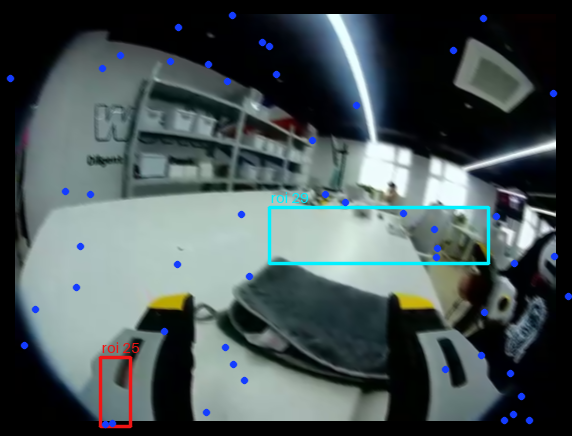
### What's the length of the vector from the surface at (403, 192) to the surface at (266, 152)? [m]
Approximately 4.74 m.

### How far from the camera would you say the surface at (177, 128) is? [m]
Maybe 1.51 m.

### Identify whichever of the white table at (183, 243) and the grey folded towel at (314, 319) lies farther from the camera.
It would be the white table.

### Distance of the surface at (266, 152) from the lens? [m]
Somewhere near 3.09 m.

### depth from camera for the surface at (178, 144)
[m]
Approximately 2.07 m.

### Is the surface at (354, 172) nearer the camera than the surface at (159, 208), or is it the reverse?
It looks like the surface at (159, 208) is nearer.

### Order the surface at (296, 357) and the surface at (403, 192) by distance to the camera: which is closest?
The surface at (296, 357), I think.

